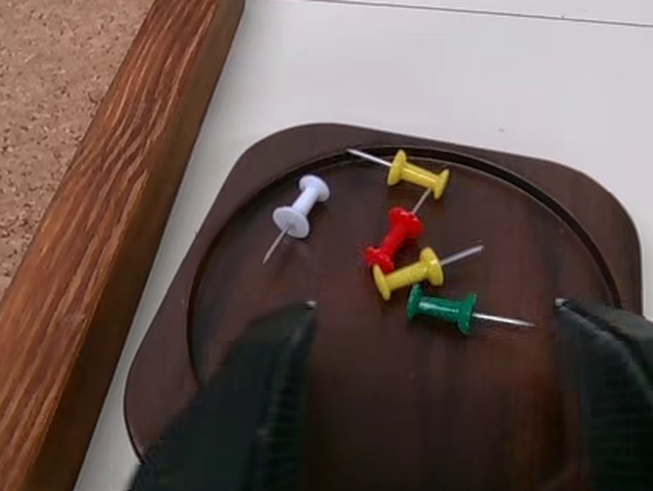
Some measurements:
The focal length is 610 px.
Point to the tray, then give the depth in cm.
Answer: 400,408, 10.6 centimeters
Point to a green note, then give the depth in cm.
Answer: I can't tell, because I don't see any green note.
If you stretched a string from the surface at 543,460 straight to the surface at 355,400, how long would it be in cm?
Answer: Straight line: 3.3 centimeters.
